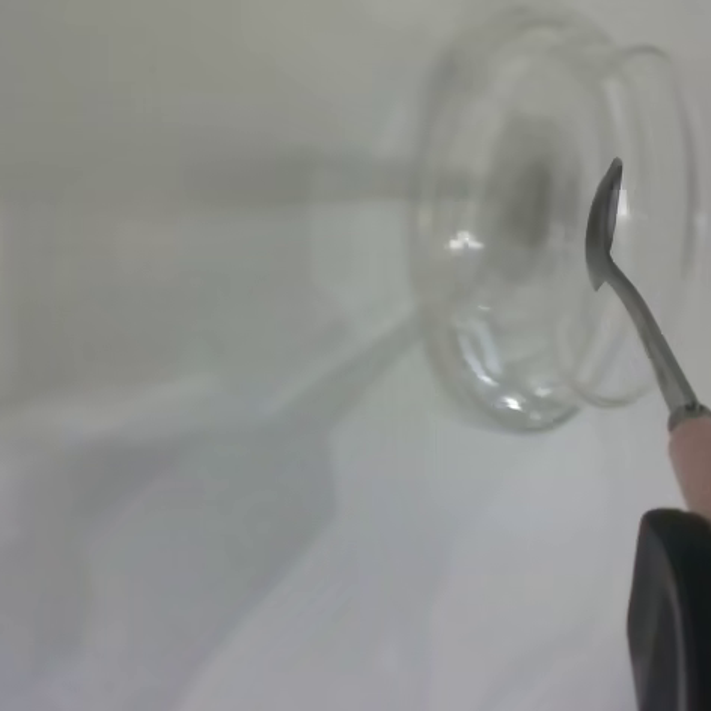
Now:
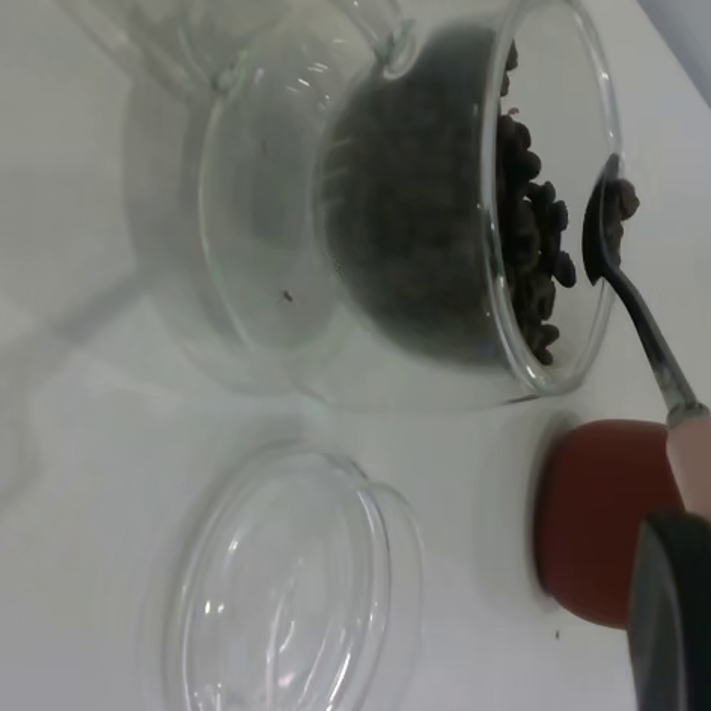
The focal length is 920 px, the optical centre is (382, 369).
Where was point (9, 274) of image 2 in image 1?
out of view
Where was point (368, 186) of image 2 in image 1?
out of view
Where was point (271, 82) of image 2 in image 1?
out of view
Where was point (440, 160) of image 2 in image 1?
out of view
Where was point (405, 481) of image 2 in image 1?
[653, 109]
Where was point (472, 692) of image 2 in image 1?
out of view
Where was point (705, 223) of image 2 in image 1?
out of view
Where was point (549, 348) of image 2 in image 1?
out of view
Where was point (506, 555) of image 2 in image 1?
out of view
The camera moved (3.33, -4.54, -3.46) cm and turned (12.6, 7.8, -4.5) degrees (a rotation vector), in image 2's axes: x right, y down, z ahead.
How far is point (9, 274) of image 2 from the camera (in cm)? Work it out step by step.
In image 1: out of view, so can't triangulate
Depth ≈ 17.3 cm
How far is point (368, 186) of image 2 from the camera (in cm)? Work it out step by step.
In image 1: out of view, so can't triangulate
Depth ≈ 18.3 cm
